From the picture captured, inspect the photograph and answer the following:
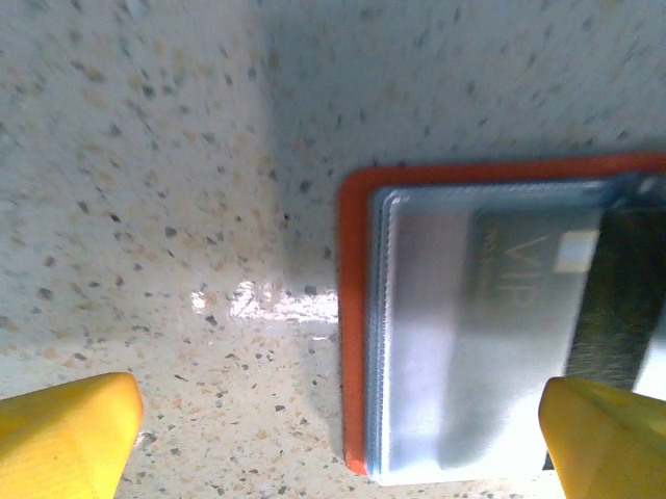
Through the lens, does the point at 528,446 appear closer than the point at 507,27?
No

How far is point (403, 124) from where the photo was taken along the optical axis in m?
0.097

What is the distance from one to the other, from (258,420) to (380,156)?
0.086 m

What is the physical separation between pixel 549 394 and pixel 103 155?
0.114m

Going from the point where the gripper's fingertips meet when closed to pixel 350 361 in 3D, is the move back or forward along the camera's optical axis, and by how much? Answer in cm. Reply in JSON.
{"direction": "forward", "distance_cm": 2.4}

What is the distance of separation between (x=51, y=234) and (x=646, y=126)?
0.152 m

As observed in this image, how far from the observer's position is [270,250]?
0.104 metres

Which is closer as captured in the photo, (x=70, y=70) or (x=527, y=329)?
(x=70, y=70)

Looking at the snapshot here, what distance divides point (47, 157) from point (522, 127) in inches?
4.43

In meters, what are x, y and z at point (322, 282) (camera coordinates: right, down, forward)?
(-0.003, 0.009, 0.109)

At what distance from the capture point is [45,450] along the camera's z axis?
0.213ft

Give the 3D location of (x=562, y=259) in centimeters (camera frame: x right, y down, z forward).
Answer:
(5.8, 0.3, 10.3)

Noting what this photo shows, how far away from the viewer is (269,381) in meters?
0.119

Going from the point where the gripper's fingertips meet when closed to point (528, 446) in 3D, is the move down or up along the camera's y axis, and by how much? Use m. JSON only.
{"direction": "down", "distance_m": 0.029}

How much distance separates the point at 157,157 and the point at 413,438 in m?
0.108

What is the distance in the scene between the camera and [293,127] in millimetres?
94

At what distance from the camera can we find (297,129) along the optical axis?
0.094 meters

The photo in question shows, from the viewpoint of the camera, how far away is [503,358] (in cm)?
11.4

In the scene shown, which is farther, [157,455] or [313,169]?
[157,455]

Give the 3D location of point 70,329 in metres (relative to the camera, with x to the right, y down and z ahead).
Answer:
(-0.069, 0.021, 0.106)

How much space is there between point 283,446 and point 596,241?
108 mm

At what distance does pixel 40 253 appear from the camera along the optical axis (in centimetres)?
9.8

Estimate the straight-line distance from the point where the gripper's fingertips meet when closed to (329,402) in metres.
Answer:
0.034

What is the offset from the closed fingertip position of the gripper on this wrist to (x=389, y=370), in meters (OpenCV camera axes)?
(0.015, 0.000, 0.022)

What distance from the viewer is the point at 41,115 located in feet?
0.286
